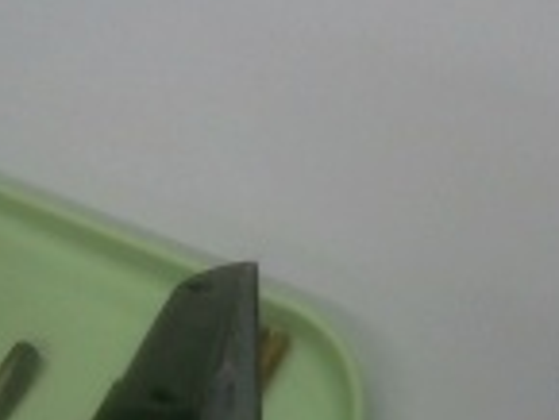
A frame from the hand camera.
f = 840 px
> Camera-to-surface at <71, 159> range, in centimeters? Roughly is fine.
28 centimeters.
> Not the pixel distance, the real one: how far is the surface at <321, 140> from the surface at <456, 375>, in centimeters? Roughly is fine.
9 centimeters.
> What's the range from the camera to the surface at <414, 233>, in centimeters? Roughly is fine.
24 centimeters.
